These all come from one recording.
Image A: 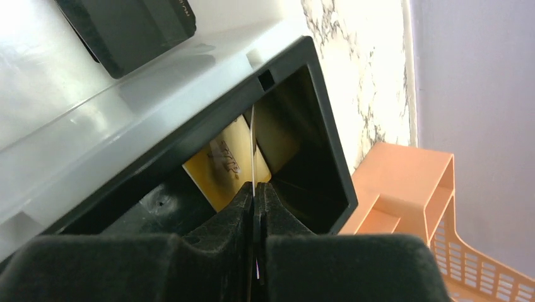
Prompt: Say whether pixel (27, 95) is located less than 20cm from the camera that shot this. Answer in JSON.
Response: {"estimate": true}

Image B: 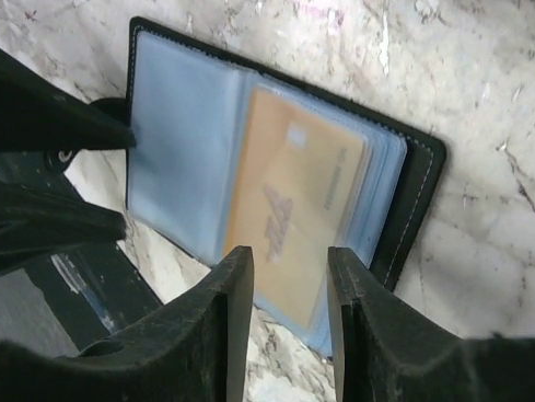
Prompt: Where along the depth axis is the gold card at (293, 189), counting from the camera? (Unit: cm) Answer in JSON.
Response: {"estimate_cm": 18.3}

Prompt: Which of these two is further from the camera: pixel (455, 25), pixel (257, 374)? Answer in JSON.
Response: {"estimate": "pixel (257, 374)"}

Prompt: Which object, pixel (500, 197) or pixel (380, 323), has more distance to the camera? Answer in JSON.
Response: {"estimate": "pixel (500, 197)"}

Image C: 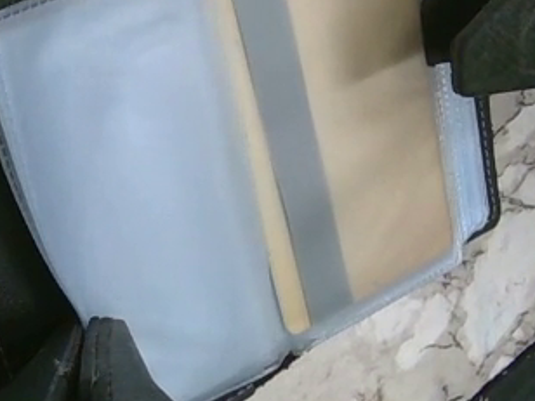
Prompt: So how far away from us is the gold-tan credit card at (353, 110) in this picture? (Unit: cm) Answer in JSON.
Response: {"estimate_cm": 18.1}

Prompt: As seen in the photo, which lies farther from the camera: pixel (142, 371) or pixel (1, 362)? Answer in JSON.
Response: {"estimate": "pixel (1, 362)"}

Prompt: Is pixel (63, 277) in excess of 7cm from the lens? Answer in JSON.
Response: {"estimate": true}

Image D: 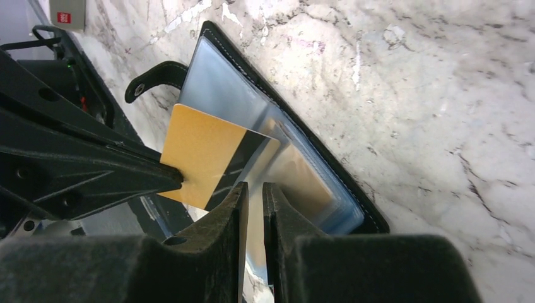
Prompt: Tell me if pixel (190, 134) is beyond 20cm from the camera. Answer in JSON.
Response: {"estimate": false}

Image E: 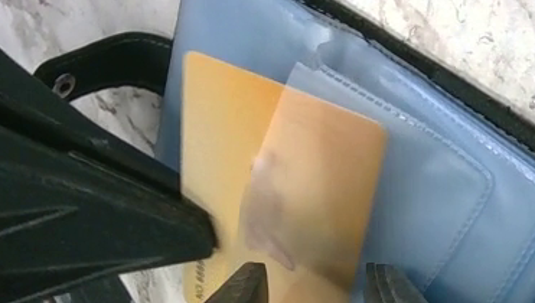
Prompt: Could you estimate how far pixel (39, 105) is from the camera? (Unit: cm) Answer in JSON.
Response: {"estimate_cm": 17.5}

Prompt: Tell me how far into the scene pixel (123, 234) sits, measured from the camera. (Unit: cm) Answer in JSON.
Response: {"estimate_cm": 17.4}

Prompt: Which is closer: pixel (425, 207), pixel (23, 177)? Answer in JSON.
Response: {"estimate": "pixel (425, 207)"}

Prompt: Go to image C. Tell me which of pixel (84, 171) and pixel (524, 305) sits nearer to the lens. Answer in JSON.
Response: {"estimate": "pixel (84, 171)"}

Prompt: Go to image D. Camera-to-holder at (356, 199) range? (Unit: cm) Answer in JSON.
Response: {"estimate_cm": 12.3}

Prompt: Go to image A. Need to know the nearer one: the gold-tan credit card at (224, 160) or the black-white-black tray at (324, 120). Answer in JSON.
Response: {"estimate": "black-white-black tray"}

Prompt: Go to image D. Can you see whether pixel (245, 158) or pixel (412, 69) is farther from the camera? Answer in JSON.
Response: {"estimate": "pixel (245, 158)"}

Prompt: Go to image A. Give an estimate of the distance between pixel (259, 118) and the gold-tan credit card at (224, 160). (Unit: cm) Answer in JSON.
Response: {"estimate_cm": 3.5}

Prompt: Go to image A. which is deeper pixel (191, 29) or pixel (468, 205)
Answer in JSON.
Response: {"estimate": "pixel (468, 205)"}

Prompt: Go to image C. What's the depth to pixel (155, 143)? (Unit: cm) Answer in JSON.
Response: {"estimate_cm": 14.6}

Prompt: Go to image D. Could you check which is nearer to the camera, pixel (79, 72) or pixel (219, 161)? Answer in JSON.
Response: {"estimate": "pixel (219, 161)"}

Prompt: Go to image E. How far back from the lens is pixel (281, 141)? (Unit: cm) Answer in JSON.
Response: {"estimate_cm": 15.1}

